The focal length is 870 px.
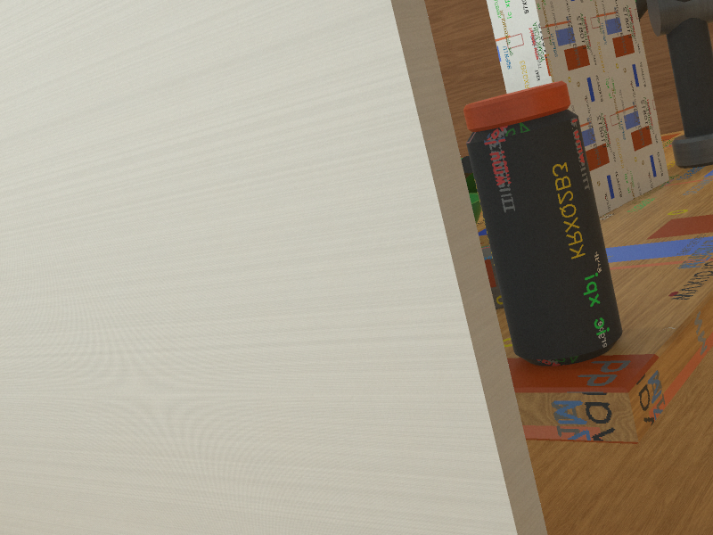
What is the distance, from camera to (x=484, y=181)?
47.0 centimetres

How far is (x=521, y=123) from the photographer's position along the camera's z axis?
0.452 m

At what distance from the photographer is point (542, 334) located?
47.2 centimetres

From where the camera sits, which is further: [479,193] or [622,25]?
[622,25]

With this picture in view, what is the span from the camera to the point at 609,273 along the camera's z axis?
0.479m

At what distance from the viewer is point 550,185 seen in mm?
453

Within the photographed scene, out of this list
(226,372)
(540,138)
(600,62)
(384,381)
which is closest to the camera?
(384,381)

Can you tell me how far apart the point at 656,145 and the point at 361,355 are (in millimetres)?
744

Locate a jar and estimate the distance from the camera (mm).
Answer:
(543, 226), 457 mm

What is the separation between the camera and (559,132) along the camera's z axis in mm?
452

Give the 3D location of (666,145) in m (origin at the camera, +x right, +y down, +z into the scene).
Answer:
(0.465, -0.182, 1.310)

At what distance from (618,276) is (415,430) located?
1.169 feet

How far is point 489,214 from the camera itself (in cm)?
47.5

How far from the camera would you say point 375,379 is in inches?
12.91

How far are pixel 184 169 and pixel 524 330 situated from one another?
21.7cm

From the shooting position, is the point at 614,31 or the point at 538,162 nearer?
the point at 538,162

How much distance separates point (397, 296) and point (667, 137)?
1.219 m

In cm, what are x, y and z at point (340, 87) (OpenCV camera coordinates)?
(-0.6, -6.2, 29.9)
